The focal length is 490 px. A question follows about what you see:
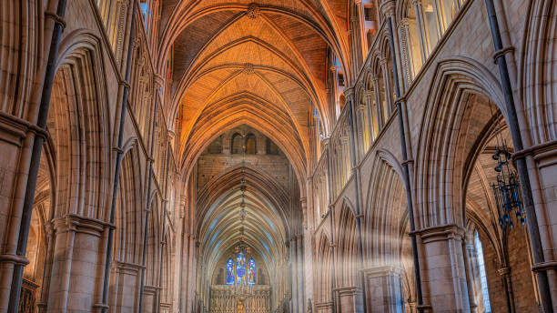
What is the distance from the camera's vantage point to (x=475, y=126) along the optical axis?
11.8 metres

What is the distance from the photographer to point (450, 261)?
999cm

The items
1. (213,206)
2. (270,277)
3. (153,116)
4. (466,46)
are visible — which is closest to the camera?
(466,46)

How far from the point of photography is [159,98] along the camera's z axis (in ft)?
58.5

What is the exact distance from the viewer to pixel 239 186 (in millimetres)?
36594

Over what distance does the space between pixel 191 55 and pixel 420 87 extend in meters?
13.3

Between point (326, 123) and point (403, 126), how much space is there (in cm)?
1088

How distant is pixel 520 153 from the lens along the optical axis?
22.9ft

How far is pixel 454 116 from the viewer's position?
400 inches

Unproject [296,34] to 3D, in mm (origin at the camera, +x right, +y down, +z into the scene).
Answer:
(786, -5423, 21922)

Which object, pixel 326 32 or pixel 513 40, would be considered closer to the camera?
pixel 513 40

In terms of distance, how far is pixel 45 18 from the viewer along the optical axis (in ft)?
22.2

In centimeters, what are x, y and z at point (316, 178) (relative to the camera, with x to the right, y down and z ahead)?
(200, 118, 2623)

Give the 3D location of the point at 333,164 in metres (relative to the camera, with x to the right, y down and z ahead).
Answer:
(2.36, 0.33, 21.23)

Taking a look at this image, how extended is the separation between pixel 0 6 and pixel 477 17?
24.3ft

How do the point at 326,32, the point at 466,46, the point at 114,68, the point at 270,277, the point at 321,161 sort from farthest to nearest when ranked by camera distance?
the point at 270,277 → the point at 321,161 → the point at 326,32 → the point at 114,68 → the point at 466,46

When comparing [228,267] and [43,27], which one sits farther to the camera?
[228,267]

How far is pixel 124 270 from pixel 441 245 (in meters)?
7.93

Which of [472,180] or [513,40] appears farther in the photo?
[472,180]

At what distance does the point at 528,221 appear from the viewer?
6.88 m

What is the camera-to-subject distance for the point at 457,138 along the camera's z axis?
10312 millimetres

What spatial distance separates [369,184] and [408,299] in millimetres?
13363

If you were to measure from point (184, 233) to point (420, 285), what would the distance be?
73.7ft
